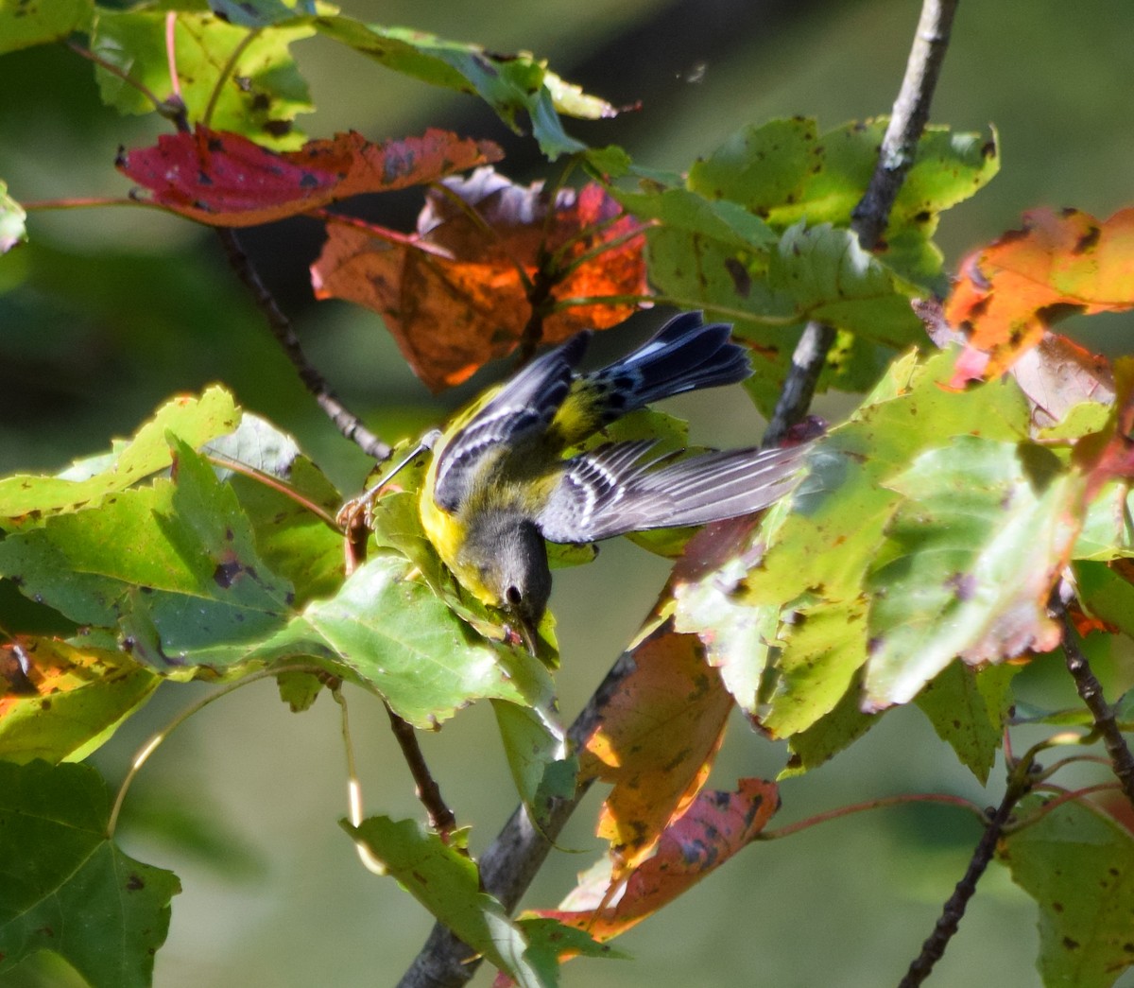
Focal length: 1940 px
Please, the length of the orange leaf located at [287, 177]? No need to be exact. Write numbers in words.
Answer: Eighty-one millimetres.
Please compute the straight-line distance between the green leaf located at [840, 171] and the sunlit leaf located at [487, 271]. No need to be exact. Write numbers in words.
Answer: Eighty-nine millimetres.
